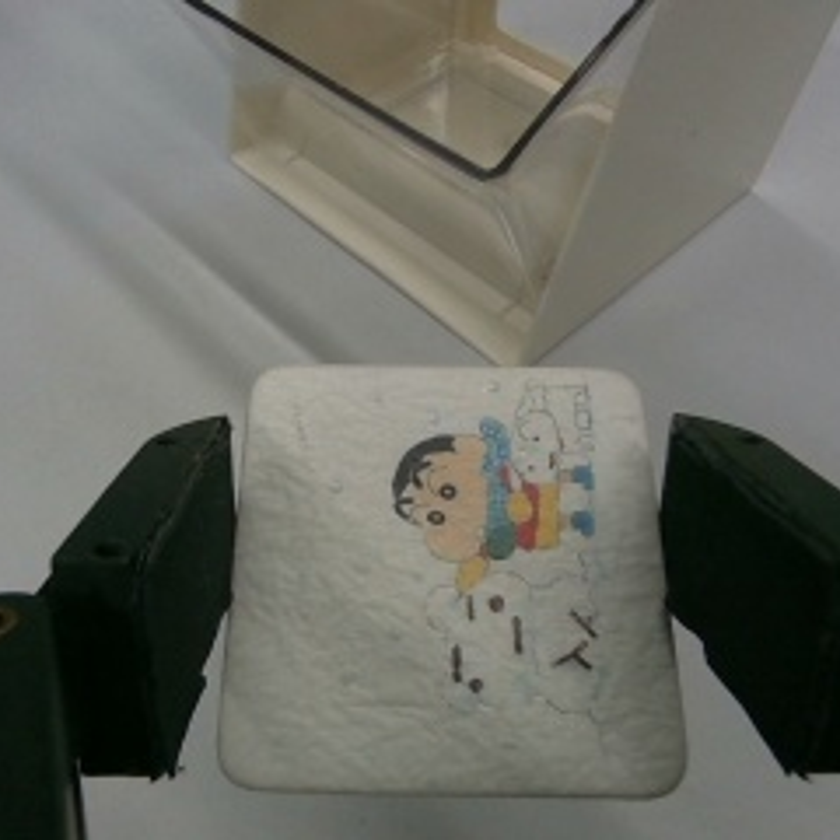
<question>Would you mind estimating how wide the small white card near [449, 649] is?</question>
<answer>Around 4.9 centimeters across.</answer>
